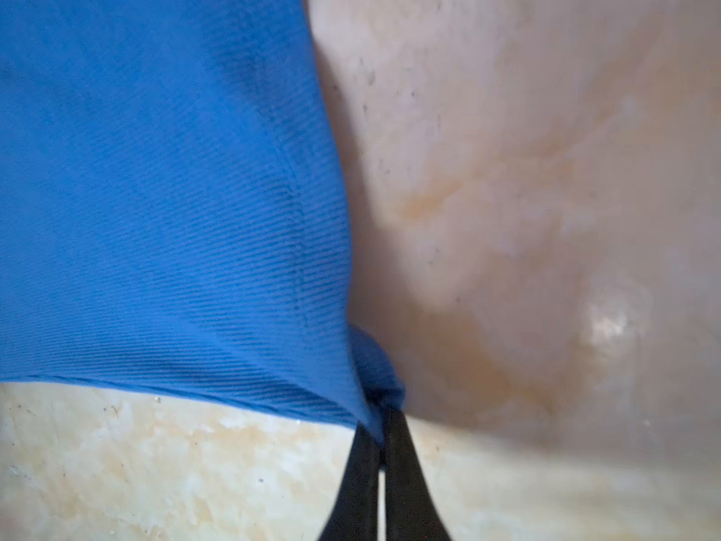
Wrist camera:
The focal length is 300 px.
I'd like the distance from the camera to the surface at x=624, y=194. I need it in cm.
Its depth is about 6.1 centimeters.
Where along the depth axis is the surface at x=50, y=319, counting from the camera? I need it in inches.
Around 6.4 inches.
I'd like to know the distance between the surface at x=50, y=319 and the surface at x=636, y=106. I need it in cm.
About 24.1 centimeters apart.
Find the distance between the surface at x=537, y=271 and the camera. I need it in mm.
Depth: 73 millimeters.
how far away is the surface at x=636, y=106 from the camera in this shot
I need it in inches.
2.2 inches or so.
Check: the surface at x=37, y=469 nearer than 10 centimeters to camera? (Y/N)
N
